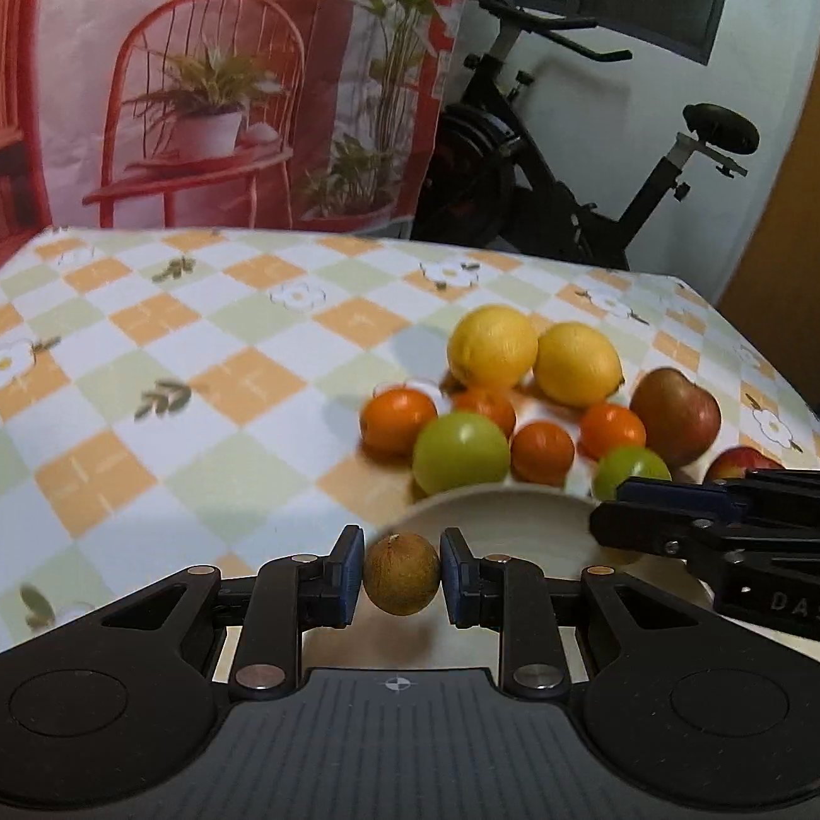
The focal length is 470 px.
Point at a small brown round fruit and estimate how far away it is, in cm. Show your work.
Pixel: (402, 565)
Endpoints: (401, 533), (401, 615)
Apparent span = 615 - 533 = 82 px
Actual span ≈ 2.5 cm
Distance = focal length * actual span / apparent span = 470 * 2.5 / 82 = 14.3 cm
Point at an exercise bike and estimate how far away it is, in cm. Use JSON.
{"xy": [472, 200], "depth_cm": 129.5}
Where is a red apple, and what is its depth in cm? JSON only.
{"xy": [679, 414], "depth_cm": 25.6}
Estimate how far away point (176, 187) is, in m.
0.706
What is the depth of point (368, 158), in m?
1.048
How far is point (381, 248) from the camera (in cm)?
46.0
